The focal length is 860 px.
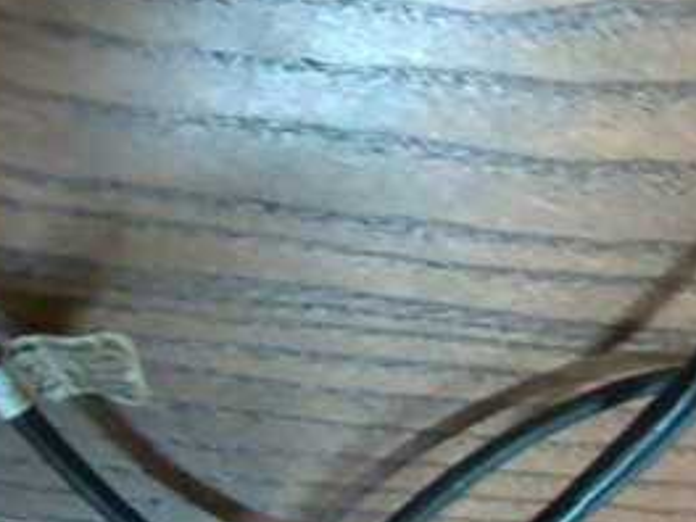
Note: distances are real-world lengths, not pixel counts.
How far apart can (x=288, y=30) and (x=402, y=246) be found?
0.035 m

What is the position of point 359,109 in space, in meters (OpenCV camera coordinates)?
(0.002, -0.021, 0.124)

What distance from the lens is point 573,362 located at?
0.144 m

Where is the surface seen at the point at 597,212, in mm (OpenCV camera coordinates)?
(41, -8, 137)

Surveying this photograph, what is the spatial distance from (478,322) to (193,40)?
0.060 meters

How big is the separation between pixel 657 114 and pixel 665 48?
1.0 cm

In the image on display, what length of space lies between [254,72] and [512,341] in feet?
0.193

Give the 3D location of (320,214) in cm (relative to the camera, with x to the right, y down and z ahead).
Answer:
(-0.4, -0.7, 12.6)

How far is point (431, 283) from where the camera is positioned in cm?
13.3

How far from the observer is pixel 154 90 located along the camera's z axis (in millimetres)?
117

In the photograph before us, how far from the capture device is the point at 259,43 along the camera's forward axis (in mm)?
118

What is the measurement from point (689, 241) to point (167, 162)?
86 millimetres

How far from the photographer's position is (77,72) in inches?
4.50

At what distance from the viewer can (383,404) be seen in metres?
0.137

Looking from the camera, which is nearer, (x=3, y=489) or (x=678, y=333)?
(x=3, y=489)

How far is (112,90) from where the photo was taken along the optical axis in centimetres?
11.6

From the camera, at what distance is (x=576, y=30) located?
0.128 meters

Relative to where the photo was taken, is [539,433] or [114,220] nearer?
[114,220]

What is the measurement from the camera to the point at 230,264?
0.125 m

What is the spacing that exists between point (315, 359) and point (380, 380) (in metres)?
0.011

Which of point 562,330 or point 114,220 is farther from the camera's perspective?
point 562,330
